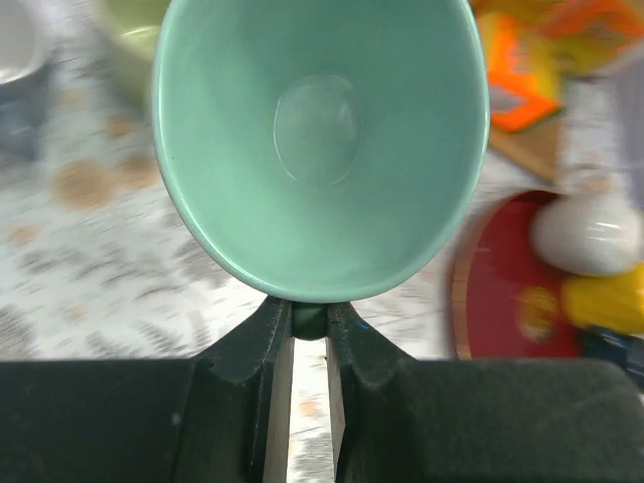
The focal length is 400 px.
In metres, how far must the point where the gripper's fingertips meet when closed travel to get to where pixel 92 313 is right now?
0.212

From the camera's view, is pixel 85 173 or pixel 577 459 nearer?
pixel 577 459

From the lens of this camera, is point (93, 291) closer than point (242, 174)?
No

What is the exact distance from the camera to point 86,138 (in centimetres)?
30.1

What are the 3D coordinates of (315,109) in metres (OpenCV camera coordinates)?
(0.000, -0.049, 0.143)

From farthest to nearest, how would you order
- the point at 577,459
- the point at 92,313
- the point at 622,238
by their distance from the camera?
the point at 622,238, the point at 92,313, the point at 577,459

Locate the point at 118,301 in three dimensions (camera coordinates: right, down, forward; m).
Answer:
(-0.146, 0.042, 0.293)

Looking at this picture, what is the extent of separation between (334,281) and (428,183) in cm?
4.0

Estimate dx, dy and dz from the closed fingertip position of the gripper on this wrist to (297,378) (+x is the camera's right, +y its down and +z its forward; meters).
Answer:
(-0.013, 0.097, 0.190)

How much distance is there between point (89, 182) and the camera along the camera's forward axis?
11.69 inches

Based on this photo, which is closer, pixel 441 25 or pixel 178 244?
pixel 441 25

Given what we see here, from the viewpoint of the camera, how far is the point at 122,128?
1.026ft

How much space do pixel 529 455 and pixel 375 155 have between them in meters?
0.120

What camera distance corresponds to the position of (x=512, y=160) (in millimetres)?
492

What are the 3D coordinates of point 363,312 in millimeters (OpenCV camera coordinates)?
(47, 64, 377)

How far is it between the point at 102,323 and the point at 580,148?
63.6cm

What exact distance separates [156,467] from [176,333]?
11.66 inches

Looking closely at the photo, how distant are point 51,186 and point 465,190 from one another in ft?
0.974

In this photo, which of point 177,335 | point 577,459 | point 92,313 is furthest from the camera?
point 177,335

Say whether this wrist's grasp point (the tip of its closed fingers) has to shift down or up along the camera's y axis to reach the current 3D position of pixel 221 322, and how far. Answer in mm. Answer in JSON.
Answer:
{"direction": "down", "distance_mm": 45}

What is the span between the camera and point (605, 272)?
0.427 m

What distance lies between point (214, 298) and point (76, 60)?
0.710 ft

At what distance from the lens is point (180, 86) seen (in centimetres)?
10.3

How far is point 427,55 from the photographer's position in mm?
112

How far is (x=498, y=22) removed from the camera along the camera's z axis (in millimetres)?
399

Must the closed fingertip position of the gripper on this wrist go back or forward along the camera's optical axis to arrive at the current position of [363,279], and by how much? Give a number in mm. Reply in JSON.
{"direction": "back", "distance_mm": 37}

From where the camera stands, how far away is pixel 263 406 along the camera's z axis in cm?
6.1
